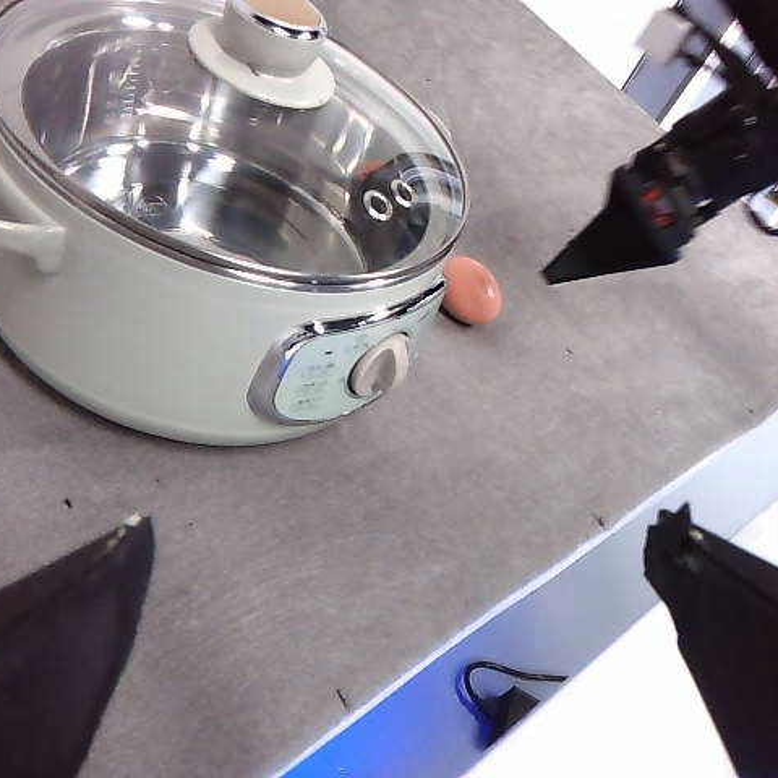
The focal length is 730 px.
[request] How much more forward travel do the fingers need to be level with the egg near (474, 300)? No need to be exact. Tell me briefly.
[reply] That'd be 429 millimeters.
[request] Must the jaws be moved left so they line up with the lid knob near (260, 47)? Yes or no?
[reply] Yes.
[request] tcp to the lid knob near (260, 47) along the approach axis, how far
No need to be exact. Tell me briefly.
[reply] Roughly 244 millimeters.
[request] For alignment with the pot near (209, 222), how should the TCP move across and up or down in its own frame? No need to be exact. Tell me briefly.
[reply] Go 123 millimeters left and 7 millimeters up.
[request] Advance the TCP 300 millimeters along its approach direction: would it remain short of the pot near (209, 222)? Yes or no?
[reply] Yes.
[request] In the gripper frame, where vertically is the lid knob near (260, 47) compared with the gripper's line of pointing? No need to be exact. Tell me briefly.
[reply] 99 millimeters up in the wrist view.
[request] Which way, and how far, should the hand shift sideways to be centered on the egg near (474, 300)? No need to be exact. Tell me briefly.
[reply] Best guess: 53 millimeters right.
